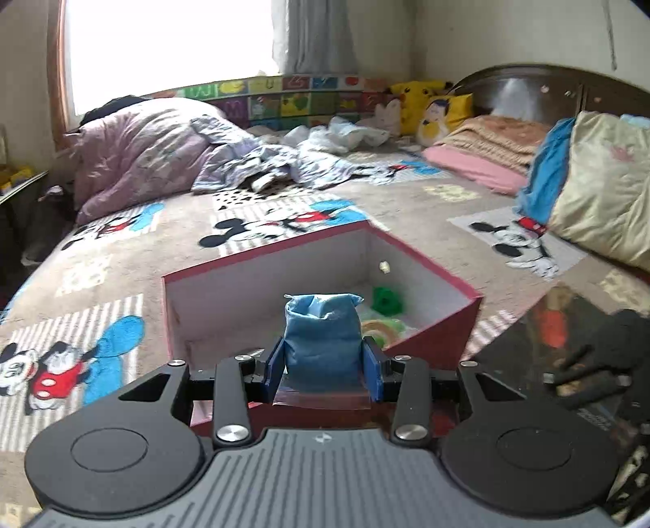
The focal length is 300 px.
the point at (x=298, y=226) to the dark headboard at (x=548, y=89) straight line: 1.295 meters
red cardboard box (x, y): (x=430, y=337)
